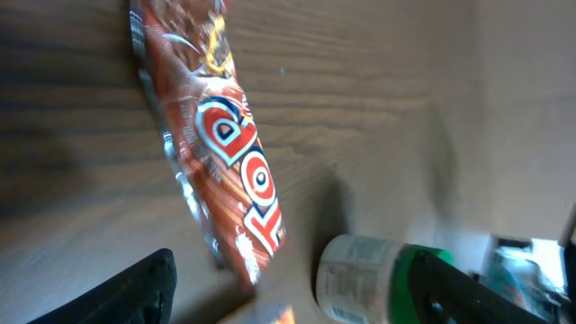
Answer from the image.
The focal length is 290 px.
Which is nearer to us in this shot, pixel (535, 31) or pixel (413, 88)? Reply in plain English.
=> In the depth comparison of pixel (535, 31) and pixel (413, 88), the closer one is pixel (413, 88).
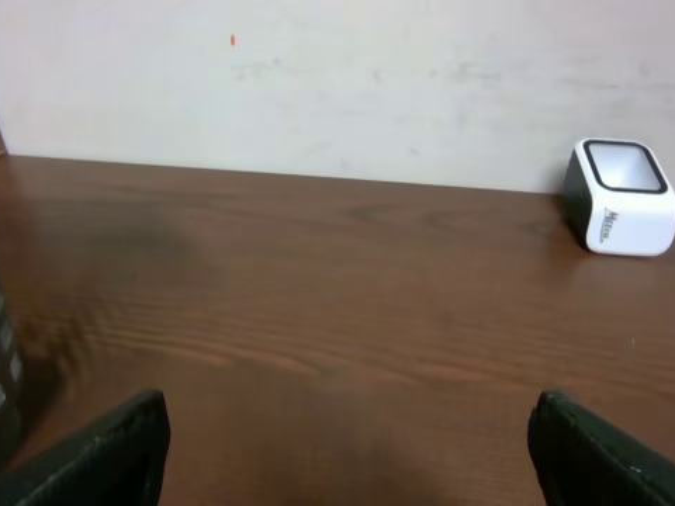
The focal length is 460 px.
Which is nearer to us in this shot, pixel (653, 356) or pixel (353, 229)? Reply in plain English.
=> In the depth comparison of pixel (653, 356) and pixel (353, 229), the closer one is pixel (653, 356).
